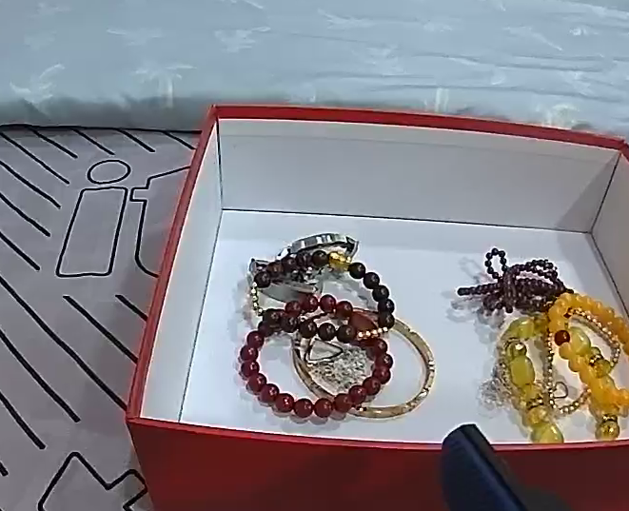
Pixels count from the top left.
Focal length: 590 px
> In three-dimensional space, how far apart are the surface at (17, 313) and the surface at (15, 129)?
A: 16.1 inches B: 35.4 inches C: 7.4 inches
C: 7.4 inches
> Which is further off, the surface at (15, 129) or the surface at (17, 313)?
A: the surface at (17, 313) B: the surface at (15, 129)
B: the surface at (15, 129)
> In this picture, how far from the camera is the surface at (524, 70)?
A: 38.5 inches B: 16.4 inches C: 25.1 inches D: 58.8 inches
B: 16.4 inches
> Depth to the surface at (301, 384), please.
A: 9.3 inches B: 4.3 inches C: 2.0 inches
A: 9.3 inches
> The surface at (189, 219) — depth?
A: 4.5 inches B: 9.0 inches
B: 9.0 inches
